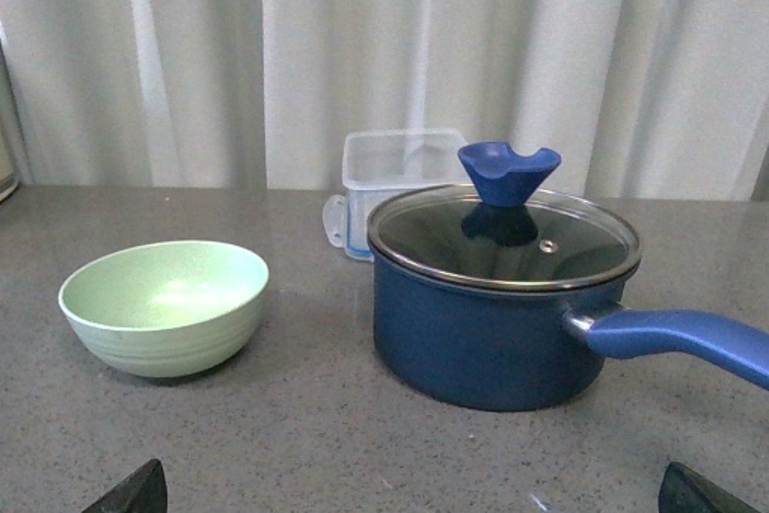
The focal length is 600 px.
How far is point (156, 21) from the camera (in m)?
0.652
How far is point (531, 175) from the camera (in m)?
0.341
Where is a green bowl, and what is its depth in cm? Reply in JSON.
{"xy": [165, 308], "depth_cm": 44.5}
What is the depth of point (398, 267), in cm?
34.1
